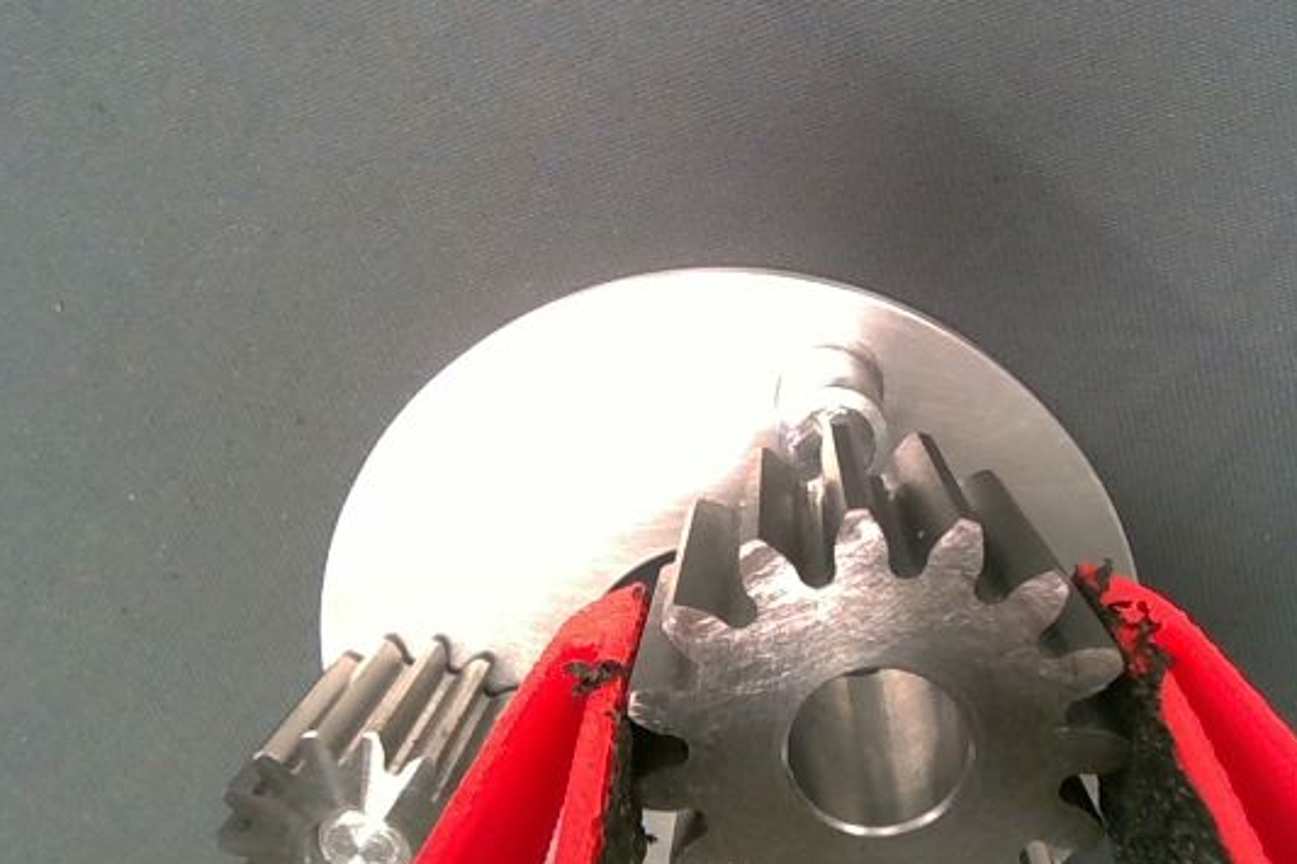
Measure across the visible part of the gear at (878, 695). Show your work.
True size ≈ 4.0 cm
Edges: (650, 637), (1122, 757)
Apparent size = sqrt((1122 - 650)^2 + (757 - 637)^2) = 487 px
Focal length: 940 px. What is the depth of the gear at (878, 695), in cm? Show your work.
Distance = focal length * true size / apparent size = 940 * 4.0 / 487 = 7.7 cm
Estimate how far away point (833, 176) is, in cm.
14.2
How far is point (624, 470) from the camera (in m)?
0.146
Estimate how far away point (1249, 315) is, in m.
0.147
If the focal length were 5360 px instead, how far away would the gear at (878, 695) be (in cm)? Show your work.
Distance = focal length * true size / apparent size = 5360 * 4.0 / 487 = 44.0 cm
